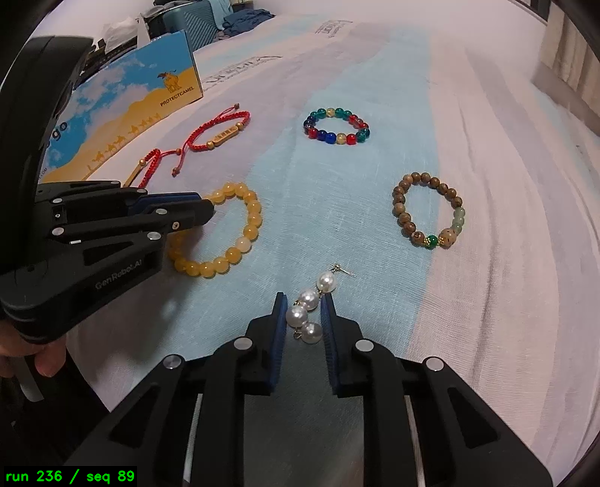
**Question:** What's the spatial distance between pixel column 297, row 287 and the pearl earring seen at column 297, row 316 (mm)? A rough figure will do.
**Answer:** About 19 millimeters

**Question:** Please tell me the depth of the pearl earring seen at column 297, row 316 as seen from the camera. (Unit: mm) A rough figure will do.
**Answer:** About 117 millimeters

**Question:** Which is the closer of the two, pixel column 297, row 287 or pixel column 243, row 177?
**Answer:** Pixel column 297, row 287

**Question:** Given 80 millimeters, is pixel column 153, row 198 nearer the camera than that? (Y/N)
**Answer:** N

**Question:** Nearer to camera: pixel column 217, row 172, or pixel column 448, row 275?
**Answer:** Pixel column 448, row 275

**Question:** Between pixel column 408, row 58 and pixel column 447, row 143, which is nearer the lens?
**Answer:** Pixel column 447, row 143

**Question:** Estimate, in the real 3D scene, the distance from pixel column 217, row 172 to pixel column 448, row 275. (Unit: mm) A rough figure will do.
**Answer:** About 188 millimeters

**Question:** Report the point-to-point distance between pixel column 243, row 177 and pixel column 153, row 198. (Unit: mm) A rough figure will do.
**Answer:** About 72 millimeters

